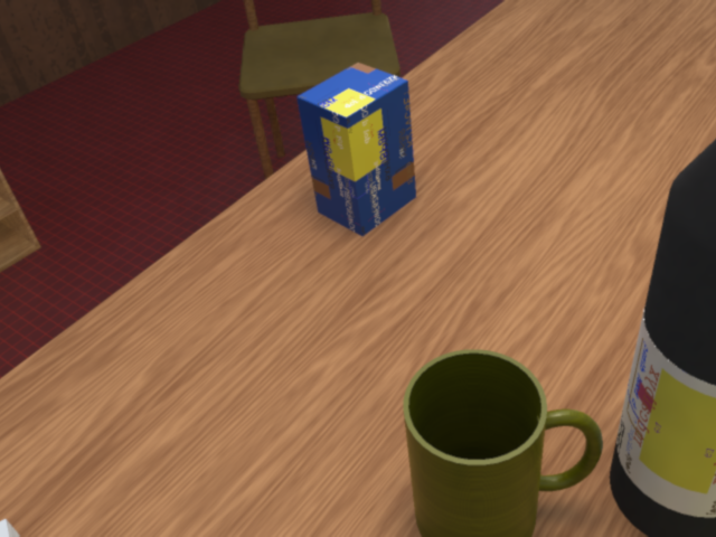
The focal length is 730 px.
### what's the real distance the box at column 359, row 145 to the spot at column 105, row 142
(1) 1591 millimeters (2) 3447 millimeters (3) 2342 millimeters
(3) 2342 millimeters

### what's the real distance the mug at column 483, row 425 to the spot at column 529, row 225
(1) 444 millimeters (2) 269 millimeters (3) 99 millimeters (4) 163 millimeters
(2) 269 millimeters

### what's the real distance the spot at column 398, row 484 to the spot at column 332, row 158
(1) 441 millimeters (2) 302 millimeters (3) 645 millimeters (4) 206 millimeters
(2) 302 millimeters

